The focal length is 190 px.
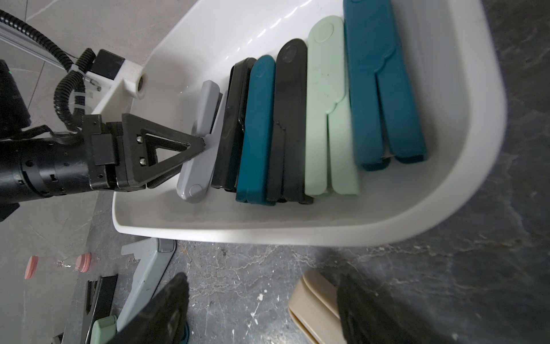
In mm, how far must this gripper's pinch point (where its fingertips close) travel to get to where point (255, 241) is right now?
21

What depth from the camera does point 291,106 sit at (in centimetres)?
16.7

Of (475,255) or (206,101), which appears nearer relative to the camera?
(475,255)

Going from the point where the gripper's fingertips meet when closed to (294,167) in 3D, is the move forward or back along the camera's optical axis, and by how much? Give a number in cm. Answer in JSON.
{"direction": "forward", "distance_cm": 5.8}

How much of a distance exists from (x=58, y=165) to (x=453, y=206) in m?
0.272

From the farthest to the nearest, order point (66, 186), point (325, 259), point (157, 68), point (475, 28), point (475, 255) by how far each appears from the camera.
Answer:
point (157, 68)
point (66, 186)
point (325, 259)
point (475, 255)
point (475, 28)

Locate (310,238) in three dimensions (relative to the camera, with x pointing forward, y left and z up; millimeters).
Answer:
(91, -21, -29)

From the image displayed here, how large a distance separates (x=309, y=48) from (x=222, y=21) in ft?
0.437

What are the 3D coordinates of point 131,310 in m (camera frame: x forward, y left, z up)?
(0.266, 0.185, -0.179)

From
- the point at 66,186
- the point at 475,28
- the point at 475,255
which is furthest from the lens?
the point at 66,186

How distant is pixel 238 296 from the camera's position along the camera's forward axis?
7.70 inches

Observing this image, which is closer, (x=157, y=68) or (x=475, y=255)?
(x=475, y=255)

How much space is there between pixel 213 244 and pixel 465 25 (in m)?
0.248

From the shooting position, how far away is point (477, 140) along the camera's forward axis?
64 millimetres

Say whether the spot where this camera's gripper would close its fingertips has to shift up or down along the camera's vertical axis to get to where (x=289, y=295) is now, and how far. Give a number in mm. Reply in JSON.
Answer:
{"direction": "down", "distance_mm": 48}

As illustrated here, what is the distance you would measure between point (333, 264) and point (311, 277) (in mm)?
22

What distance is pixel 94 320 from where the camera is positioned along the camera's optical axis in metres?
0.337

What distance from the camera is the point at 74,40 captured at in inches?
20.57

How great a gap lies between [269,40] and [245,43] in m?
0.037

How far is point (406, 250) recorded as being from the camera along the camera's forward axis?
126mm

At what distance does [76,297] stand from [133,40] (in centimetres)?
62.5

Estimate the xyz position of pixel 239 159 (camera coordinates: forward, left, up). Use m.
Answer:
(0.197, 0.026, 0.012)

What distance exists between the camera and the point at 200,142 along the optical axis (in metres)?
0.214

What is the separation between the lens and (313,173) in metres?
0.144

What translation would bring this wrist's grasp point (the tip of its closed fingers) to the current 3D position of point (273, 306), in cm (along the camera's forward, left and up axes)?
(7.6, -0.7, -6.1)

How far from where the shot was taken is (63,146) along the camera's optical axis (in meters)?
0.176

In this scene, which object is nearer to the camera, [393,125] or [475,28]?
[475,28]
